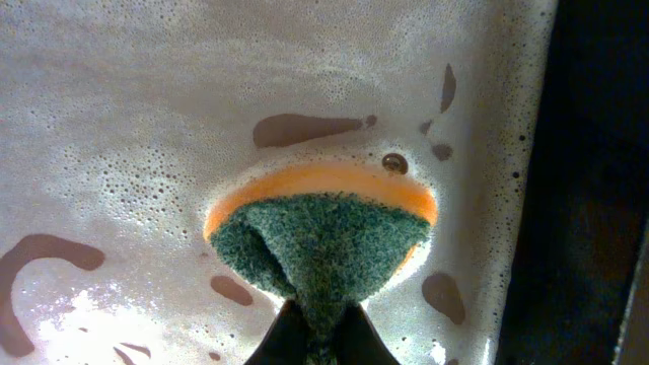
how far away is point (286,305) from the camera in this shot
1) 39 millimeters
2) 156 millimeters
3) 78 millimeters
3
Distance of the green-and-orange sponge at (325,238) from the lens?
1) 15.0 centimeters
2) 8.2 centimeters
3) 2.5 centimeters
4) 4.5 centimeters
2
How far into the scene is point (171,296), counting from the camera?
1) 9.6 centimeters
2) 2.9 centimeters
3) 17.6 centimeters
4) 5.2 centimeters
1
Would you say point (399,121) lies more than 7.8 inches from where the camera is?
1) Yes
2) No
2
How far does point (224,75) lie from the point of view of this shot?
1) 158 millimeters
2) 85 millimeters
2
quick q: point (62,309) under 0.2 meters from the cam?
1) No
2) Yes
2
